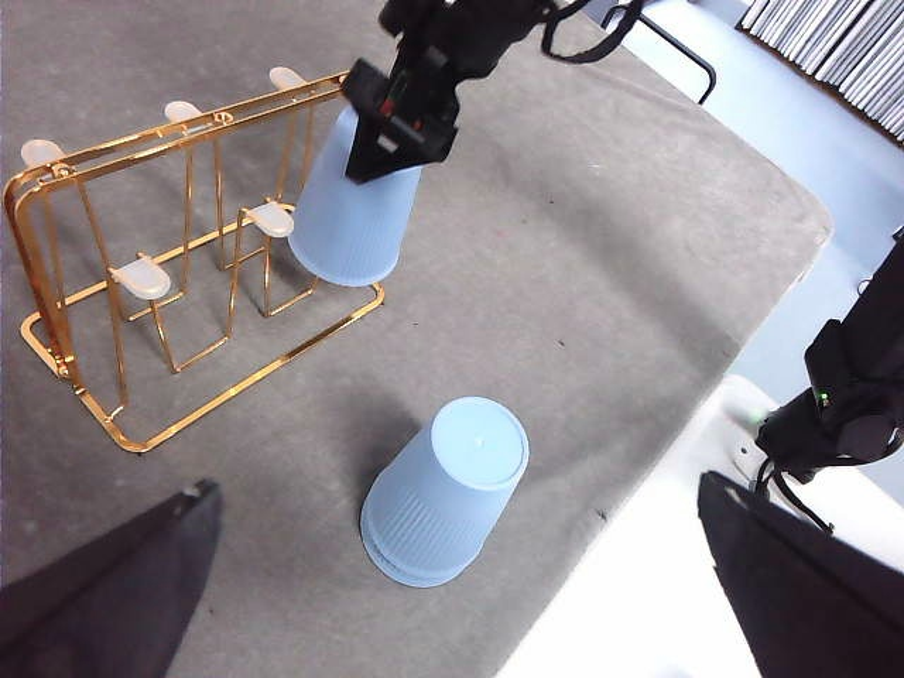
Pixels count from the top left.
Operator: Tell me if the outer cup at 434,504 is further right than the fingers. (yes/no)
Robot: No.
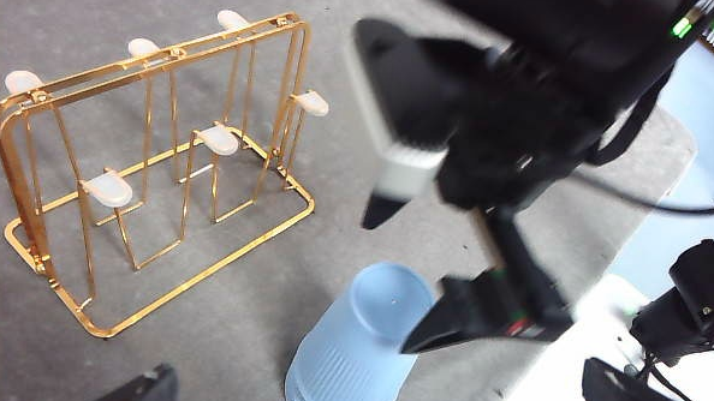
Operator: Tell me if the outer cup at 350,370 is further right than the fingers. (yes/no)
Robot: No.
